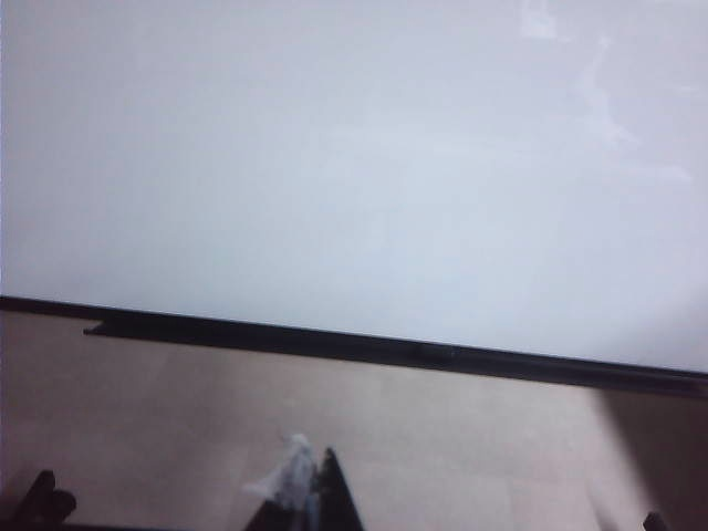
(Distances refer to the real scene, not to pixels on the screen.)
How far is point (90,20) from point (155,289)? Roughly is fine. 232 mm
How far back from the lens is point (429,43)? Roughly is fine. 377 mm
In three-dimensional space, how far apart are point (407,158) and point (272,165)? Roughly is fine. 114 mm
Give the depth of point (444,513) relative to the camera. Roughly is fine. 1116 mm
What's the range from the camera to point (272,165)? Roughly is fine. 425 mm
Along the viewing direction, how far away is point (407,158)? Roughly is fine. 420 mm
